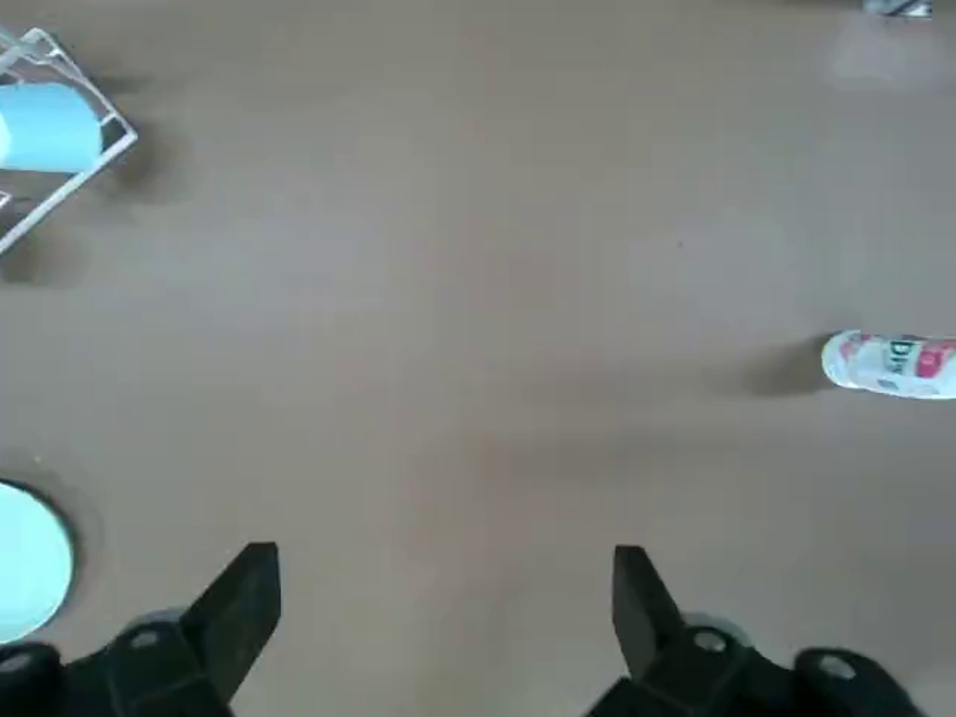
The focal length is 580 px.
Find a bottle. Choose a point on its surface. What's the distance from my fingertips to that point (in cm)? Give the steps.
Where the fingertips would meet: at (450, 554), depth ≈ 15.6 cm
Bottle: at (895, 363), depth ≈ 57.0 cm
Forward = object depth - fingertip depth = 57.0 - 15.6 = 41.4 cm
Right of the fingertips ≈ 42.0 cm
Down from the fingertips ≈ -5.4 cm
Straight-line distance = sqrt(forward^2 + right^2 + down^2) = sqrt(41.4^2 + 42.0^2 + (-5.4)^2) = 59.2 cm
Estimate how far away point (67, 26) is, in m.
0.596
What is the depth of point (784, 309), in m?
0.672
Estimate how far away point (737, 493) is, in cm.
69.0
